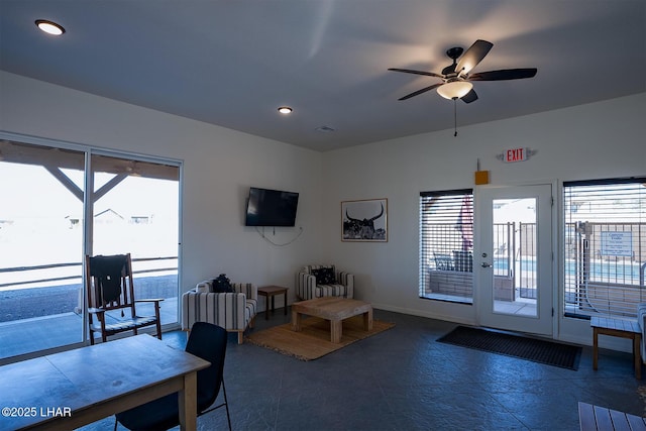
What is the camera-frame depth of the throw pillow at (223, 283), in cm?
493.0
